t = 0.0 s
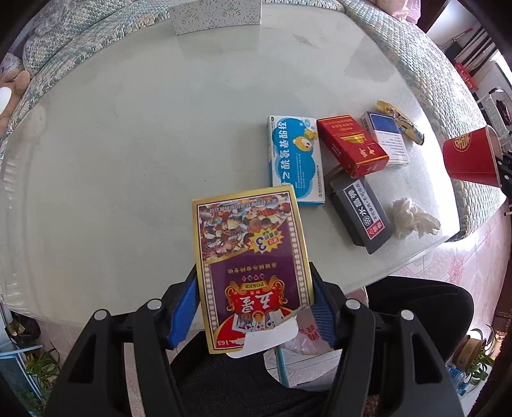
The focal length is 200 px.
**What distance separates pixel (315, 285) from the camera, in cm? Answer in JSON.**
{"result_cm": 9.1}

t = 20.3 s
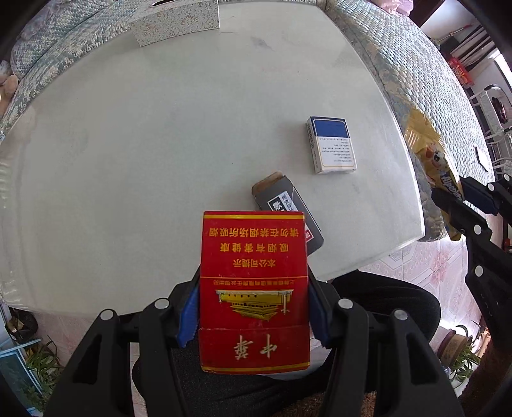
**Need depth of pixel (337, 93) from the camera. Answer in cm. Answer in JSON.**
{"result_cm": 27.7}

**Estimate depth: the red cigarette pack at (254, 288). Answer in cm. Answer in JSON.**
{"result_cm": 9.0}

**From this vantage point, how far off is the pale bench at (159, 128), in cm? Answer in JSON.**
{"result_cm": 25.6}

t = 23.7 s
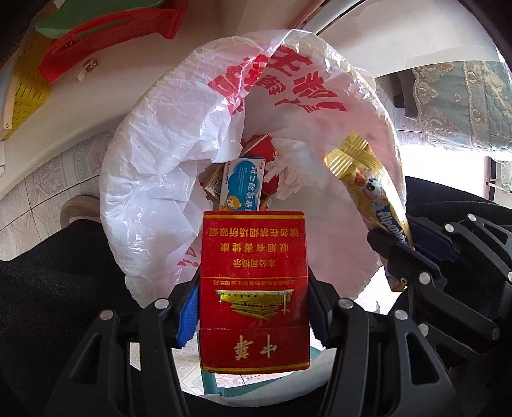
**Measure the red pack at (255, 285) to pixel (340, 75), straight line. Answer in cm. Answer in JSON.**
{"result_cm": 15.3}

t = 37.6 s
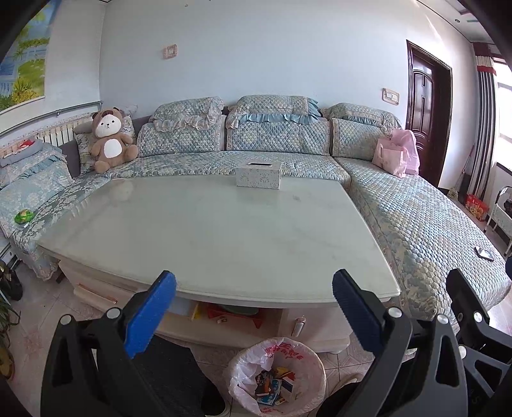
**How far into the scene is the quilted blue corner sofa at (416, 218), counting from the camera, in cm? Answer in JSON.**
{"result_cm": 70.7}

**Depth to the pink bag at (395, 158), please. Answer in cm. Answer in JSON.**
{"result_cm": 117.9}

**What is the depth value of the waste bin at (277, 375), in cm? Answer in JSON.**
{"result_cm": 50.0}

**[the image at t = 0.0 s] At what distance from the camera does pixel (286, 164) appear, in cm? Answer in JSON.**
{"result_cm": 21.0}

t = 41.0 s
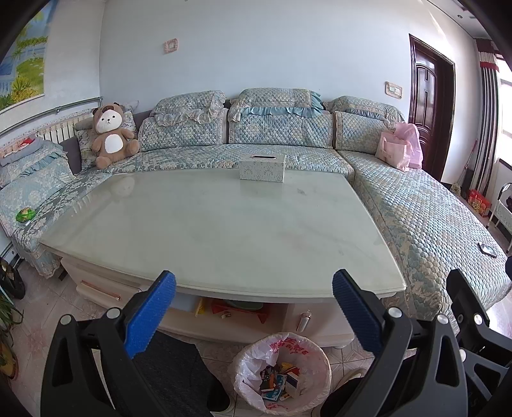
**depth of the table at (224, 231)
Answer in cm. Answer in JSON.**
{"result_cm": 53.7}

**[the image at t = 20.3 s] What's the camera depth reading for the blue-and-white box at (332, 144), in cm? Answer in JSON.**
{"result_cm": 24.9}

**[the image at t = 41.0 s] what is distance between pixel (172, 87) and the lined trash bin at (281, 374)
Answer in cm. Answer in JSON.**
{"result_cm": 246.4}

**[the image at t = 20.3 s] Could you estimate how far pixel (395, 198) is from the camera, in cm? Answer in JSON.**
{"result_cm": 27.6}

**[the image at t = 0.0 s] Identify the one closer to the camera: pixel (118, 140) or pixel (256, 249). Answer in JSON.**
{"result": "pixel (256, 249)"}

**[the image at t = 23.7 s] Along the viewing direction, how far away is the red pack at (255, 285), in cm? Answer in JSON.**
{"result_cm": 9.1}

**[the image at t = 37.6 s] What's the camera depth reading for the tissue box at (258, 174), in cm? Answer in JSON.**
{"result_cm": 79.5}

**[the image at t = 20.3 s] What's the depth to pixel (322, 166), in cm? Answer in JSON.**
{"result_cm": 24.7}

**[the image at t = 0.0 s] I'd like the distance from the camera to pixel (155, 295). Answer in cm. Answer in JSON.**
{"result_cm": 21.1}

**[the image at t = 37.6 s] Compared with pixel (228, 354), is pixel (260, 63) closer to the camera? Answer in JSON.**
{"result": false}

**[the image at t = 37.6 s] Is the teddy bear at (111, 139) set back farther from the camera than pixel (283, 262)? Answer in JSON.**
{"result": true}

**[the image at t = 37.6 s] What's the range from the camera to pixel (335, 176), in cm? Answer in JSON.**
{"result_cm": 115.5}

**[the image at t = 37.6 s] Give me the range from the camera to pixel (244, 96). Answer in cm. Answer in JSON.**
{"result_cm": 165.7}

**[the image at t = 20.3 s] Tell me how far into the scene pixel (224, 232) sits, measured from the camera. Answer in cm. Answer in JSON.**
{"result_cm": 9.9}

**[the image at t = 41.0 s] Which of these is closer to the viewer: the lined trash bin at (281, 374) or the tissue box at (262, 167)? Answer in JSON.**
{"result": "lined trash bin"}

